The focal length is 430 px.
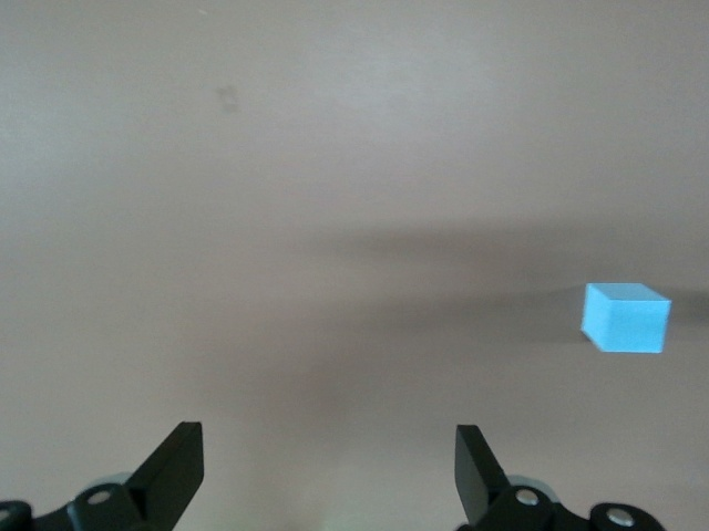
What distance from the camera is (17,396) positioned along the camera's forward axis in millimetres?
656

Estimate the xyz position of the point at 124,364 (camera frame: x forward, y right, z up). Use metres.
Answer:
(0.612, -0.335, -0.136)

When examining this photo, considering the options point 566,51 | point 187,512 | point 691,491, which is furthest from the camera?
point 187,512

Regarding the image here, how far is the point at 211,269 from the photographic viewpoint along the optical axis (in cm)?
55.1

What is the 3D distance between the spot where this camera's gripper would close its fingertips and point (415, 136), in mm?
379

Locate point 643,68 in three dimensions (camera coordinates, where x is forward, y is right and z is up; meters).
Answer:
(0.425, 0.285, 0.202)

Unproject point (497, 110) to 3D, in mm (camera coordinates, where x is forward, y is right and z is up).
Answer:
(453, 148, 170)

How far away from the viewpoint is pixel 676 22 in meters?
0.411

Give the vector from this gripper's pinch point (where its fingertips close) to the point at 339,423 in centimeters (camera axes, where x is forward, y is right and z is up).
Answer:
(43.3, -1.5, -15.1)

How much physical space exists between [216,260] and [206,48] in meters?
0.245

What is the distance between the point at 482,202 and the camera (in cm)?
48.4

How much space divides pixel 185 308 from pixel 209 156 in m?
0.204

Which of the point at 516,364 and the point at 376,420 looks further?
the point at 376,420

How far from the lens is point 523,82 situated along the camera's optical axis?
44.2 cm

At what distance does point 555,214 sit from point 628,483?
0.390m

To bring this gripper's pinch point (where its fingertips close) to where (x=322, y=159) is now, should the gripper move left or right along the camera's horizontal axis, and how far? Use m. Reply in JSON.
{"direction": "left", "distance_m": 0.030}

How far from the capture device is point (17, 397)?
0.656m

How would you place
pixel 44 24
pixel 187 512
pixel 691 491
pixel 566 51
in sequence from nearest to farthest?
pixel 566 51, pixel 44 24, pixel 691 491, pixel 187 512

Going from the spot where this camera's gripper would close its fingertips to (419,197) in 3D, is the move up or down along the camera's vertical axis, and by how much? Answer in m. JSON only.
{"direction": "up", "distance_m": 0.146}

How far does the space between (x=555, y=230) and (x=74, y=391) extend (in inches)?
27.71

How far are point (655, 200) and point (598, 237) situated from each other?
6.7cm

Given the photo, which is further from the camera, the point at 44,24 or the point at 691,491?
the point at 691,491

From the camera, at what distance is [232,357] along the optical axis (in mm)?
587

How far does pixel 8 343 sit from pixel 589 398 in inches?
32.11

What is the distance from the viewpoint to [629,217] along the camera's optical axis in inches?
18.52

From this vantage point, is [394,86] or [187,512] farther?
[187,512]

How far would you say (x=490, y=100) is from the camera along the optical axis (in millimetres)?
451
